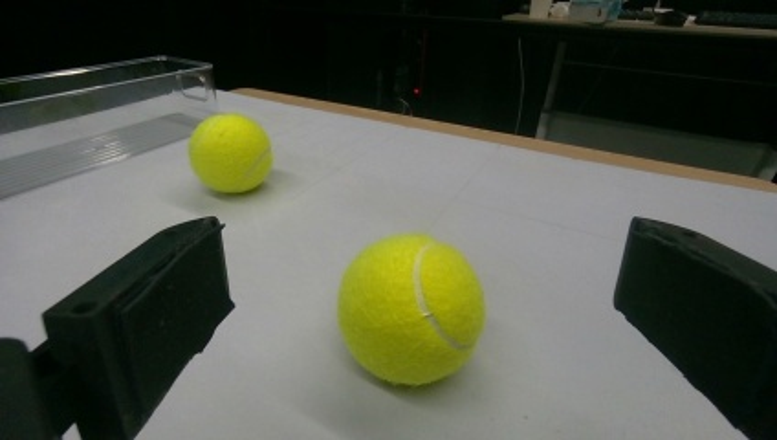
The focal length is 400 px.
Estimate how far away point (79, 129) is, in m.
0.36
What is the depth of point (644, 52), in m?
1.39
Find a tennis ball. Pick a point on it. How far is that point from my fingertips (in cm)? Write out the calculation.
Where the fingertips would meet: pixel (419, 243), depth ≈ 11.2 cm
Tennis ball: pixel (411, 305), depth ≈ 15.2 cm
Ahead = object depth - fingertip depth = 15.2 - 11.2 = 4.0 cm
Right of the fingertips ≈ 0.0 cm
Down from the fingertips ≈ 2.6 cm
Straight-line distance = √(ahead² + right² + down²) = √(4.0² + 0.0² + 2.6²) = 4.8 cm
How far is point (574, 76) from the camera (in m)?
1.52
